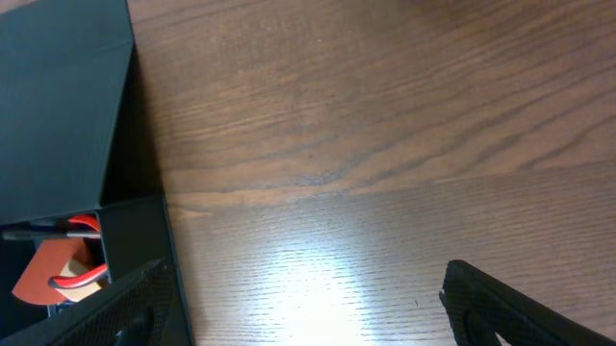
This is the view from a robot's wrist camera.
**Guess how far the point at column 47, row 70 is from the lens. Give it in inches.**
Close to 14.0in.

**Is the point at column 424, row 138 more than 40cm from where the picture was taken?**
no

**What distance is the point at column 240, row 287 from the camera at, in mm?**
Looks like 322mm.

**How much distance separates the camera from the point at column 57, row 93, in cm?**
That's 33.7cm.

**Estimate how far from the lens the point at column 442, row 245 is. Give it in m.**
It's about 0.270m away.

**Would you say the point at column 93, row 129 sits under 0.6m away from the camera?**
yes

